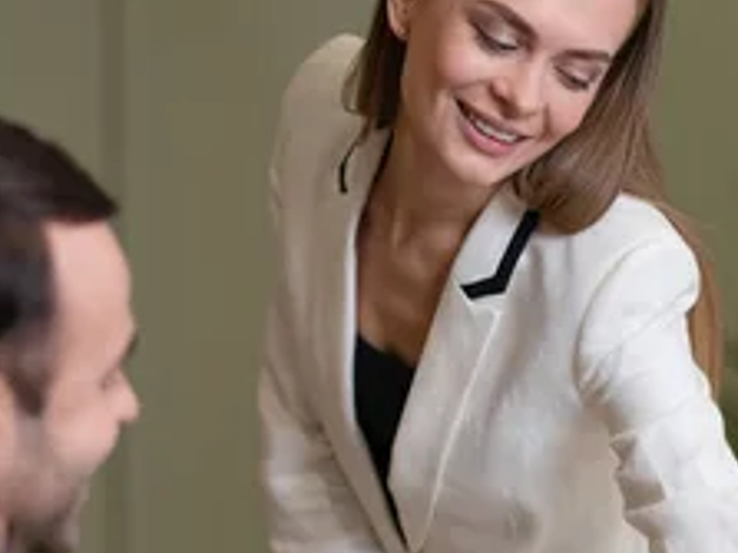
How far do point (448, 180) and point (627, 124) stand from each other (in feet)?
0.58

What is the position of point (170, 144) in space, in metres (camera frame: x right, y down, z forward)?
(-0.34, -0.23, 9.17)

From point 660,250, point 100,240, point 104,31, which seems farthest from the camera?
point 104,31

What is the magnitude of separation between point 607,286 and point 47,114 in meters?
4.96

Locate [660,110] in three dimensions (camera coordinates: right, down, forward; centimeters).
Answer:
(53, -30, 965)

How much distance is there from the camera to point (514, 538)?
4455mm

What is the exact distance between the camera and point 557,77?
4095 millimetres

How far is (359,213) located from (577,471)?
12.9 inches

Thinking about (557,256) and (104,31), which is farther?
(104,31)

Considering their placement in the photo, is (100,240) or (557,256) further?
(557,256)

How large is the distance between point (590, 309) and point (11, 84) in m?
4.92

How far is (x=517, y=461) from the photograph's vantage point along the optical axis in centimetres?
436

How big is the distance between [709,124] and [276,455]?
5144mm

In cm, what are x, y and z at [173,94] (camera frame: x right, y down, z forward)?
(-34, -31, 915)

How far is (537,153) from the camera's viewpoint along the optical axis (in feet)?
13.6

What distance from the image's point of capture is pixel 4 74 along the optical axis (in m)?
9.00

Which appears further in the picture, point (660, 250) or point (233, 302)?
point (233, 302)

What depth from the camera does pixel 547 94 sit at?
13.4 feet

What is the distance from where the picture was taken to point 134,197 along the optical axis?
9.15 meters

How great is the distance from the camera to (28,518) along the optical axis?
2714 millimetres

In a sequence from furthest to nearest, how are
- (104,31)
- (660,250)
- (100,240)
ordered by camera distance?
1. (104,31)
2. (660,250)
3. (100,240)

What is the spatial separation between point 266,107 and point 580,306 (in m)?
5.07

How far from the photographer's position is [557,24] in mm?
4065
